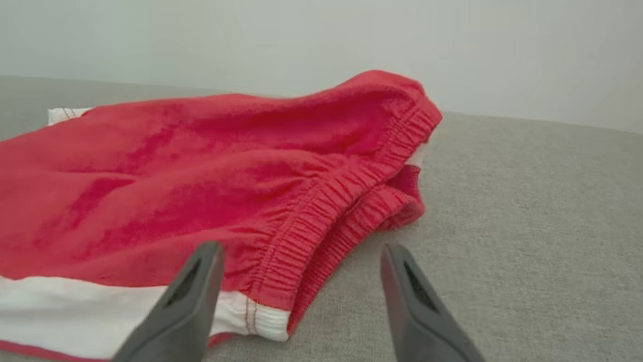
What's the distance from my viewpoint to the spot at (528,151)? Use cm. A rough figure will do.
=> ~33 centimetres
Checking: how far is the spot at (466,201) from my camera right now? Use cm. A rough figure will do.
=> ~26 centimetres
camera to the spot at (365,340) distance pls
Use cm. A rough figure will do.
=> ~17 centimetres
